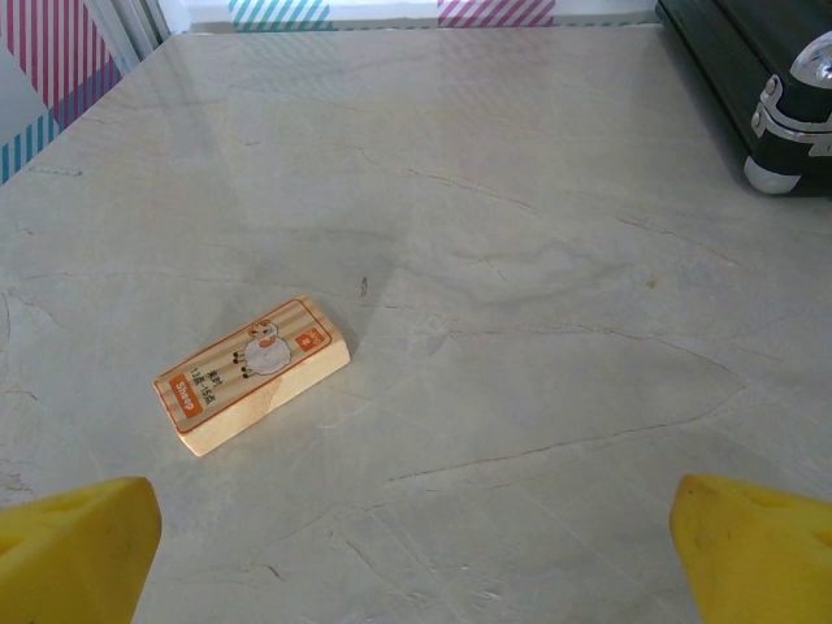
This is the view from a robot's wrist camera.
claw tip to the small wooden block distance ... 9 cm.
